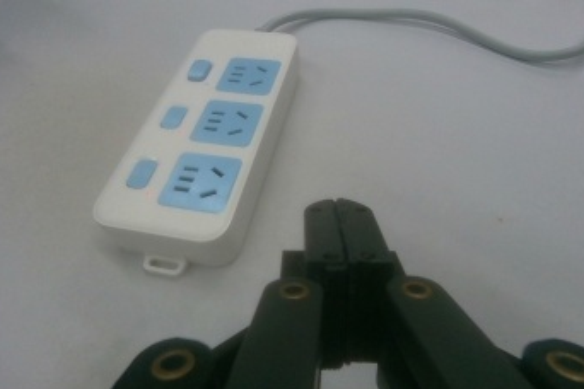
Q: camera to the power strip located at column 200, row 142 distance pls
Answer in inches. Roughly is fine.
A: 8in, roughly.
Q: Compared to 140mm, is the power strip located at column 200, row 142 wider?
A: Nope.
